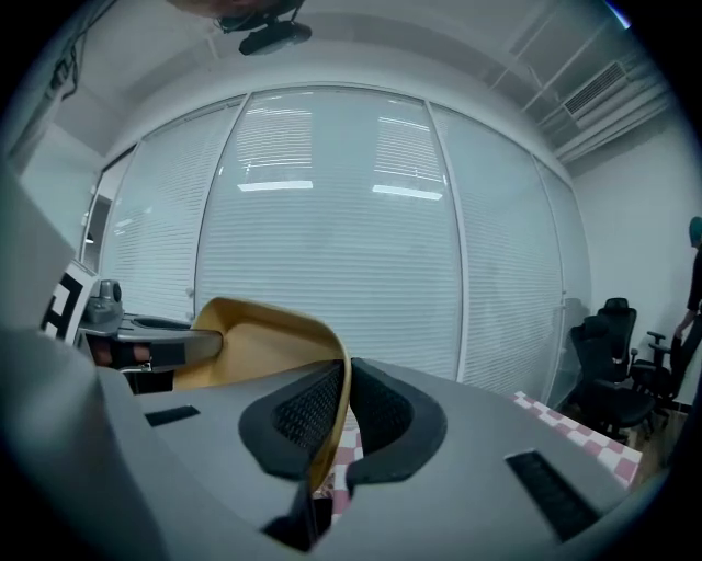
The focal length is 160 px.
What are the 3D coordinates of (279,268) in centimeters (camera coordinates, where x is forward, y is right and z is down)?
(55.5, -24.8, -2.1)

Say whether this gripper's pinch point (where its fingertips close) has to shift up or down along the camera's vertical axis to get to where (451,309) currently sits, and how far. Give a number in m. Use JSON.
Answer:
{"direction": "down", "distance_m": 0.083}

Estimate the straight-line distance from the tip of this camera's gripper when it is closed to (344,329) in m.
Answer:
0.472

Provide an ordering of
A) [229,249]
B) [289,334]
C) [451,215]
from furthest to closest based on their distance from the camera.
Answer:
[451,215] → [229,249] → [289,334]

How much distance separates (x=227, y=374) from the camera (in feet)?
0.433

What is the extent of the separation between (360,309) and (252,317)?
1.482 ft

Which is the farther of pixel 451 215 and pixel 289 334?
pixel 451 215

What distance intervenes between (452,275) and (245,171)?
0.963 m

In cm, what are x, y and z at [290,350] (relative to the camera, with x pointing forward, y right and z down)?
(13.2, -5.2, 6.6)

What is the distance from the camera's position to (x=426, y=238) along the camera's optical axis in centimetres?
59.9

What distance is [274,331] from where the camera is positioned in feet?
0.455

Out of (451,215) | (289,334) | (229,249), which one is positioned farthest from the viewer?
(451,215)

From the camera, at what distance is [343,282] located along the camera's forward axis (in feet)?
1.866

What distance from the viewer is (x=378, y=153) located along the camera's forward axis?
24.37 inches

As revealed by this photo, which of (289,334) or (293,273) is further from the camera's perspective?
(293,273)

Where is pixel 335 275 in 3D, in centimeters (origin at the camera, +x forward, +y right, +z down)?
(56.9, -5.0, 0.2)

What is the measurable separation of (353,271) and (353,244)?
0.094 m

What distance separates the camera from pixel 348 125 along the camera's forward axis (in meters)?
0.623

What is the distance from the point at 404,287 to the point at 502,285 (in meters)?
0.514

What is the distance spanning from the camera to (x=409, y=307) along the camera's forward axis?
57.6cm

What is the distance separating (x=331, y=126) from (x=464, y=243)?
0.797 m

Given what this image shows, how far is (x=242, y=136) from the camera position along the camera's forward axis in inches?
22.79

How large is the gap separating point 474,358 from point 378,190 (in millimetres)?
812

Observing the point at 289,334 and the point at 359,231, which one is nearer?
the point at 289,334

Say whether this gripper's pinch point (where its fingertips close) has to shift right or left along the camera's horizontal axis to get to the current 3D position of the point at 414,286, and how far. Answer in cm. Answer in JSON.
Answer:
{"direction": "right", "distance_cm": 24.4}

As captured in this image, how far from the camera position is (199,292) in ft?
1.676

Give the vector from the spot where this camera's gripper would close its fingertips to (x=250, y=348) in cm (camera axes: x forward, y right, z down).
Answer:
(3.0, -8.8, 1.8)
